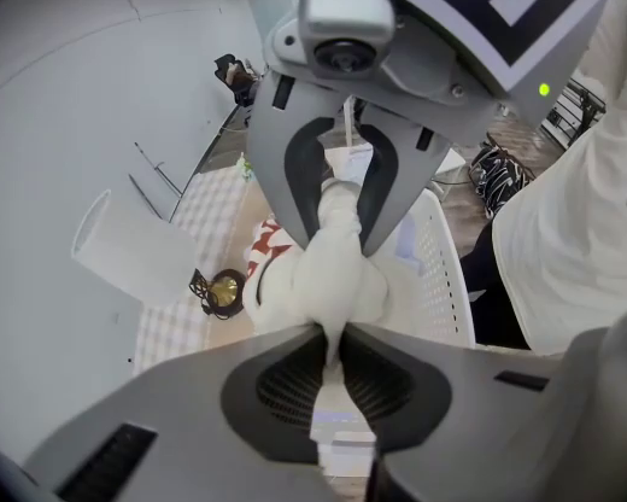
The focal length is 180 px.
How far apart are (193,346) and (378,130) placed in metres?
0.673

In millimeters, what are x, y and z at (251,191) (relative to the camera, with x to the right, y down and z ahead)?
(-264, -248, 729)

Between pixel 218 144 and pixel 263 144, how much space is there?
3.113m

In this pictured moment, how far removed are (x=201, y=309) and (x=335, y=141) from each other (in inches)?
80.55

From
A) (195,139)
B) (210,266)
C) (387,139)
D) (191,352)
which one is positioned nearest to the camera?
(387,139)

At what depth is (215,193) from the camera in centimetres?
82.5

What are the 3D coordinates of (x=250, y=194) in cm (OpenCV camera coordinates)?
(-26.5, -22.9, 71.9)

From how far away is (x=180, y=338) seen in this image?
0.509m

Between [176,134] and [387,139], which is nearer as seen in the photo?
[387,139]

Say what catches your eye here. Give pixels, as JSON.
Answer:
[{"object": "white cloth", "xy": [330, 274]}]

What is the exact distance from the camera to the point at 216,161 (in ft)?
7.552

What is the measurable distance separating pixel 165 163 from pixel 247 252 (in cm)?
192.6

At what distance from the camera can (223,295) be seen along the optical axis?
518 mm

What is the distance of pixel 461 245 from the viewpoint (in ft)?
3.322

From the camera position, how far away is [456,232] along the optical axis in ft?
3.479

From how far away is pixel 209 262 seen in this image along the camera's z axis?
2.025 feet

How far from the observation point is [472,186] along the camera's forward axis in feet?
3.755

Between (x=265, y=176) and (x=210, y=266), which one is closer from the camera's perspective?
(x=265, y=176)
